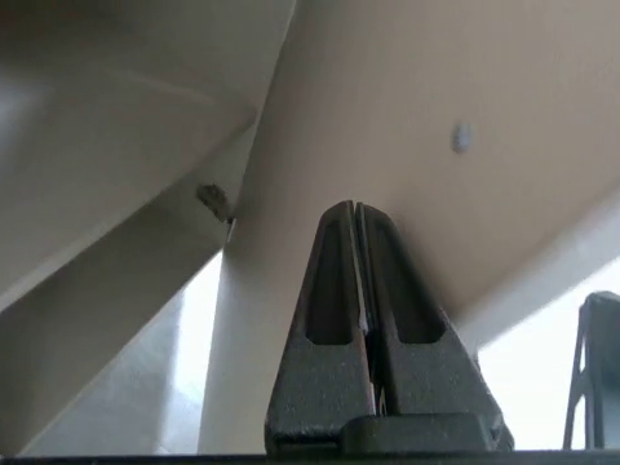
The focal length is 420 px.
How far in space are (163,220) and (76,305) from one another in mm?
186

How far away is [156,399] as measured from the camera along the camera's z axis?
648 mm

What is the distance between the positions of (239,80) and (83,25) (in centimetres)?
20.1

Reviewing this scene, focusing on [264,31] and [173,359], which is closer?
[264,31]

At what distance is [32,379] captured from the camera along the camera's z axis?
0.496 meters

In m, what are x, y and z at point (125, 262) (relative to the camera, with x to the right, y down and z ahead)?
(-0.272, 0.045, 0.624)

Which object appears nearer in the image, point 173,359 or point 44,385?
point 44,385

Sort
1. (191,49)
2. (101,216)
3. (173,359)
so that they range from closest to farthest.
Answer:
1. (101,216)
2. (191,49)
3. (173,359)

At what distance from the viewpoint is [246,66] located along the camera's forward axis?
47.2 centimetres

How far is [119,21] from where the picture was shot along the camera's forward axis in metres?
0.518

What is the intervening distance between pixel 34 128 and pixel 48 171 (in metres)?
0.055

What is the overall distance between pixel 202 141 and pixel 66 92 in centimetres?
14.1

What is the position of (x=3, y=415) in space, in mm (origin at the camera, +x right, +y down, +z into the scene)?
(-340, 203, 467)

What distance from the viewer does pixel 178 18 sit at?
47.6 centimetres

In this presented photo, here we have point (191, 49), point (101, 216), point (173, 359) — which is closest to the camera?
point (101, 216)

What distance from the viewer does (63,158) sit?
382 mm

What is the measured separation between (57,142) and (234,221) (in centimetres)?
27.4

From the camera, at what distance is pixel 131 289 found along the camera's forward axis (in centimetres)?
60.3

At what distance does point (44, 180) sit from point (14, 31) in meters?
0.221

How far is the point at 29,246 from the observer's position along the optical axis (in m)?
0.320

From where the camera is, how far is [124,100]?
45.2cm

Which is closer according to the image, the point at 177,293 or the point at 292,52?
the point at 292,52

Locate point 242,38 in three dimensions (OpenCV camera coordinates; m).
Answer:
(-0.073, -0.209, 0.454)
